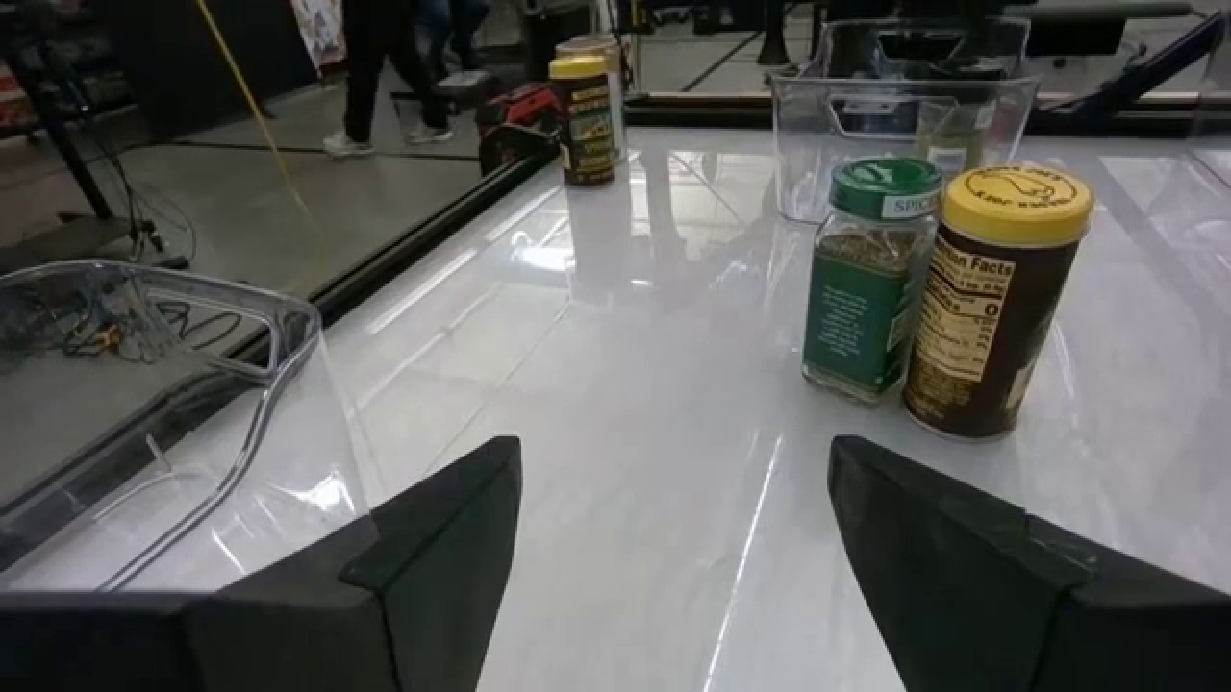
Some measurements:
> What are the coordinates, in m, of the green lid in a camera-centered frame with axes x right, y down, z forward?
(0.105, -0.065, 0.245)
